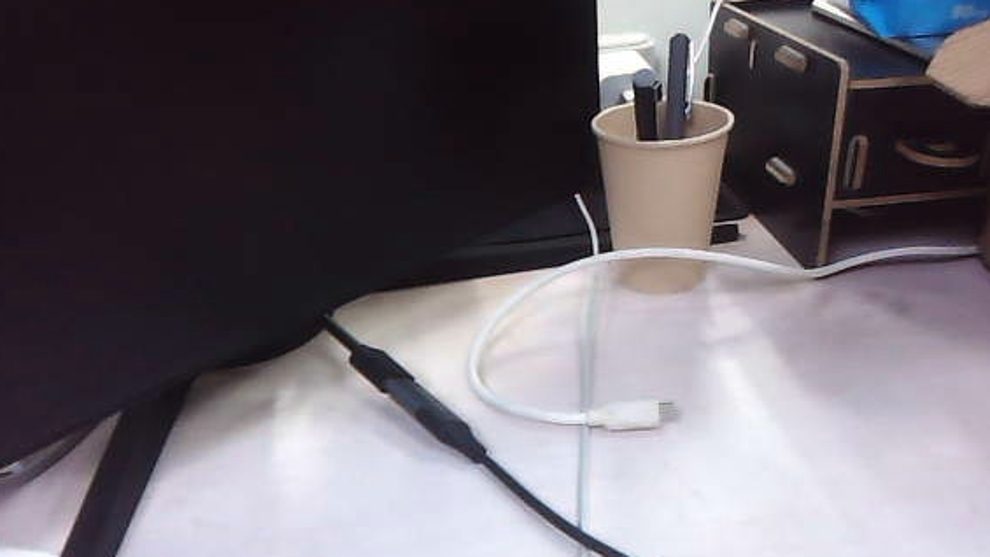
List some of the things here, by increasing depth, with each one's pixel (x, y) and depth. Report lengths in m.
black pen: [647, 90]; 0.382 m
brown paper cup: [661, 193]; 0.419 m
black pen: [678, 100]; 0.444 m

